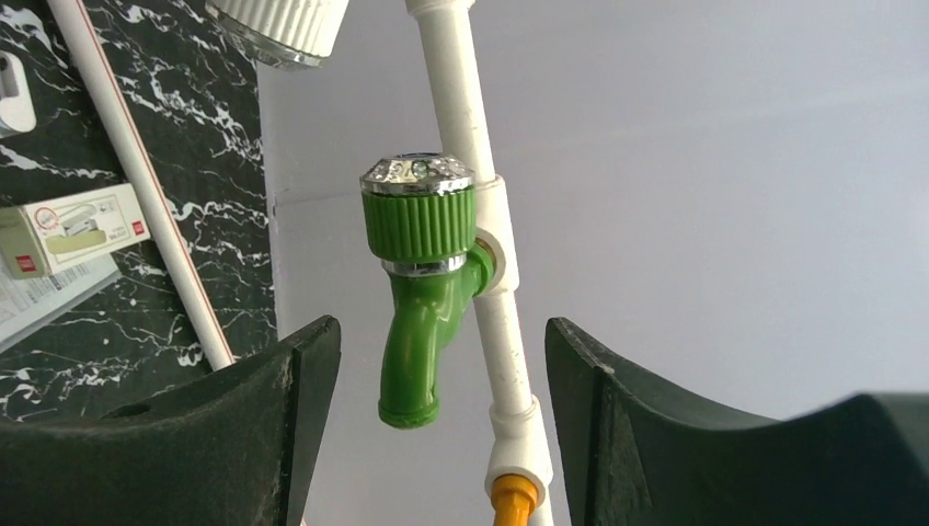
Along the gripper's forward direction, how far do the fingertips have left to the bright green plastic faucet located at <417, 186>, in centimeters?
around 3 cm
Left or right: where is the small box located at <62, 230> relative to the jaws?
left
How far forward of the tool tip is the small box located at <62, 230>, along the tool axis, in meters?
around 0.18 m
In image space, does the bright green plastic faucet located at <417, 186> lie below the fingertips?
no
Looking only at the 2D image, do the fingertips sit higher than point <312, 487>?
yes
